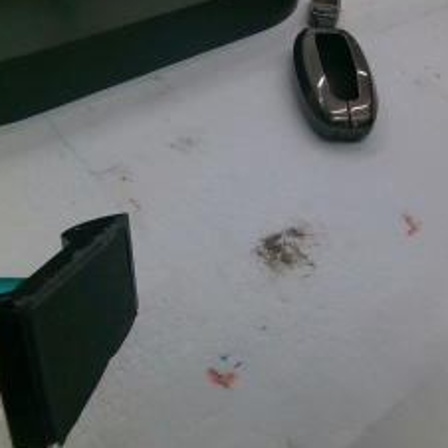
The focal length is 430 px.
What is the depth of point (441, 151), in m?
0.22
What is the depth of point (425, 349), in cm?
14.9
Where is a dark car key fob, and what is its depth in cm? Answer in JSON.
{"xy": [339, 102], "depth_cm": 20.9}
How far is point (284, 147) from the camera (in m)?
0.21
